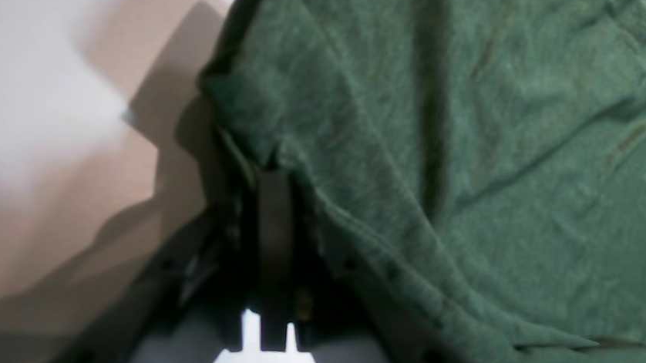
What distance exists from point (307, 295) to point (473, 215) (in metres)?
0.153

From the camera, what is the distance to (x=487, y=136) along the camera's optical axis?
23.3cm

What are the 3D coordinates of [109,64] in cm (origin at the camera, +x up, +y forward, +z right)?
(3.1, 10.8, -5.7)

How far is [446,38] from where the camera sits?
20.2cm

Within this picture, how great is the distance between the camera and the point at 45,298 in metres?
0.096

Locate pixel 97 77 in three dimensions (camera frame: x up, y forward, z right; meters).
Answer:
(0.028, 0.106, -0.060)

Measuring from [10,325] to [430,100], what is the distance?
178 mm

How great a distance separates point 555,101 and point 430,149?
13.7 cm

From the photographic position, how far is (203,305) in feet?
0.267

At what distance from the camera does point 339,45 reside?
0.165 meters

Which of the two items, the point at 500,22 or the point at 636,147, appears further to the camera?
the point at 636,147

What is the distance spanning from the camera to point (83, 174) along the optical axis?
0.103 meters

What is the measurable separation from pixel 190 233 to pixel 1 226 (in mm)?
48

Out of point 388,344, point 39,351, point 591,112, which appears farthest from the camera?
point 591,112

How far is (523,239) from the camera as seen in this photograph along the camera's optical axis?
10.26 inches

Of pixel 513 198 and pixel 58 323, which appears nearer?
pixel 58 323

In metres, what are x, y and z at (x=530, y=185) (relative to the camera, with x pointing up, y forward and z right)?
(-0.003, 0.269, 0.121)

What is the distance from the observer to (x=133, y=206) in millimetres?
111

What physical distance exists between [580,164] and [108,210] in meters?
0.317

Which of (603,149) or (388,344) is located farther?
(603,149)

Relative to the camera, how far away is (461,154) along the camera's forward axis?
21.1 cm

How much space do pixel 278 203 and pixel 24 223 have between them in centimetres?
6.4

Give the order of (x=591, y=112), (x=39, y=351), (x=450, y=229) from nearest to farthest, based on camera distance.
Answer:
(x=39, y=351), (x=450, y=229), (x=591, y=112)
